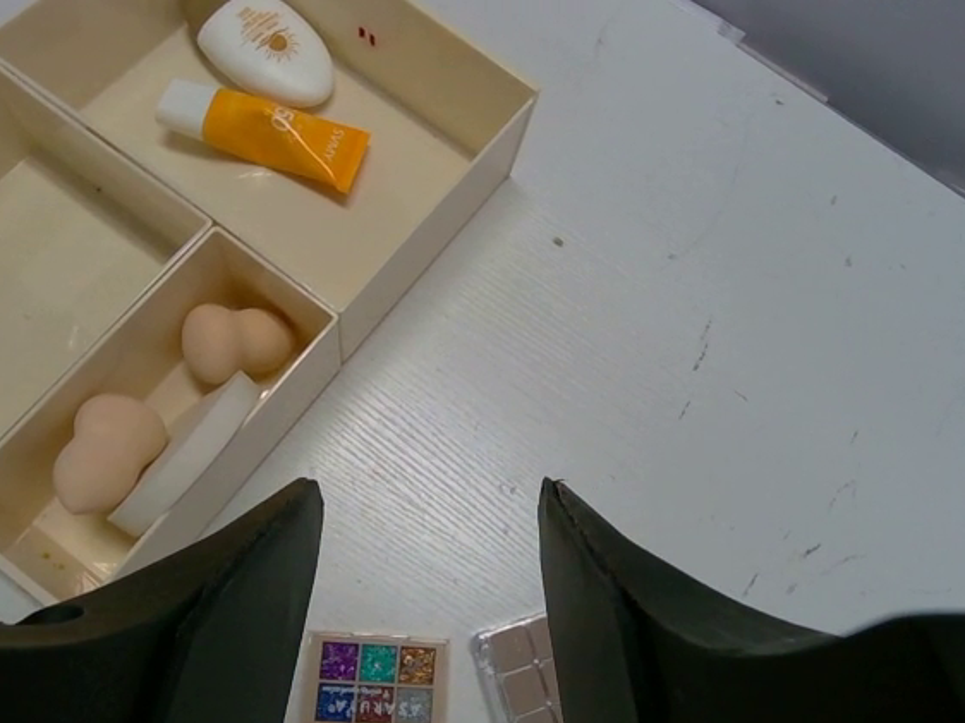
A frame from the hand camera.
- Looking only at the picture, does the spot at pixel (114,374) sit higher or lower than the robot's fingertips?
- higher
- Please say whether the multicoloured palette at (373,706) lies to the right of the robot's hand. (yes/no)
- no
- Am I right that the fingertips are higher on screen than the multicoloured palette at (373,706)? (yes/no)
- yes
